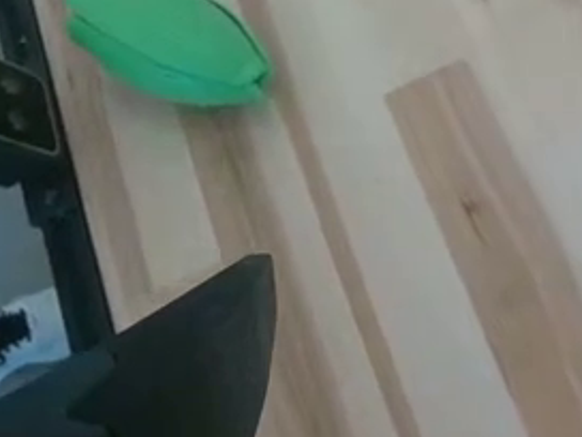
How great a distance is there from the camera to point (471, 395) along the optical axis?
0.252 meters

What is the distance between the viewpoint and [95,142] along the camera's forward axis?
32.8 cm

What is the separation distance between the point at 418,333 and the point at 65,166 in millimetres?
173

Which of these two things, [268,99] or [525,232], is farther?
[268,99]

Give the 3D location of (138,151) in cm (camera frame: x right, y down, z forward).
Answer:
(-6.6, -3.1, 31.9)

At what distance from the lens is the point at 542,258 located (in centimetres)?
25.1

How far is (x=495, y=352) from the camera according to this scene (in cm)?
25.1

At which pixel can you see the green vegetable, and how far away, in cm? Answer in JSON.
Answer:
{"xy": [170, 39], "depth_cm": 28.1}

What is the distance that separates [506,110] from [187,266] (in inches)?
5.75

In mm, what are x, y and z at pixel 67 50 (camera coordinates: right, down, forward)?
(-105, -81, 343)

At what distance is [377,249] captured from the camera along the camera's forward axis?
274 mm

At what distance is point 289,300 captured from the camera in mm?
282

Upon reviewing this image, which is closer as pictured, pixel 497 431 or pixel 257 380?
pixel 257 380

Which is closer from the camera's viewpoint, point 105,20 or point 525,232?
point 525,232

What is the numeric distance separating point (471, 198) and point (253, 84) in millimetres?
98

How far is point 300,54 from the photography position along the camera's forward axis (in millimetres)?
301

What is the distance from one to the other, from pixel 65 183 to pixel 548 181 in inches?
8.24

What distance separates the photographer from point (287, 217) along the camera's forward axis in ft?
0.948
